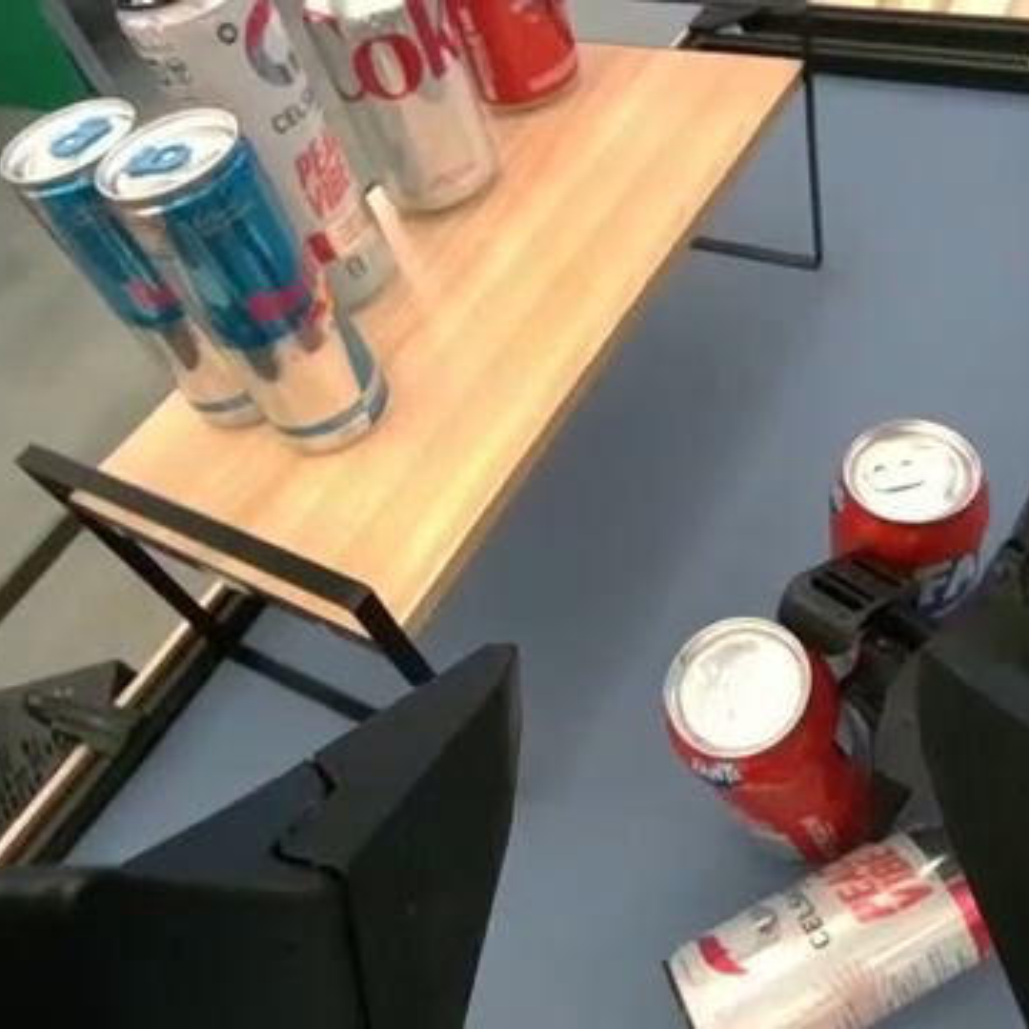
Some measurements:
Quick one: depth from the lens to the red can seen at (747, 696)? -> 31.1 cm.
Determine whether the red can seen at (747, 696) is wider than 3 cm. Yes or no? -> Yes.
